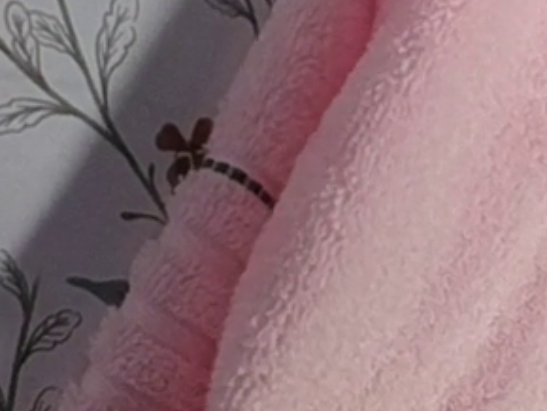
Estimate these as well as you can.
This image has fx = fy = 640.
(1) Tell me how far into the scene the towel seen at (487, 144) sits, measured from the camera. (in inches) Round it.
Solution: 6
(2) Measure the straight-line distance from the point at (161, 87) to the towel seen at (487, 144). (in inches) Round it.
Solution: 3
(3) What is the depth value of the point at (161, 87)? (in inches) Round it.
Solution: 5
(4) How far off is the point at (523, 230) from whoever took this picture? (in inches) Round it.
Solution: 6
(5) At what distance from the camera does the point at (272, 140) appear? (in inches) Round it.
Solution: 5
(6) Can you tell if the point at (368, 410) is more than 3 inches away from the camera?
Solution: yes
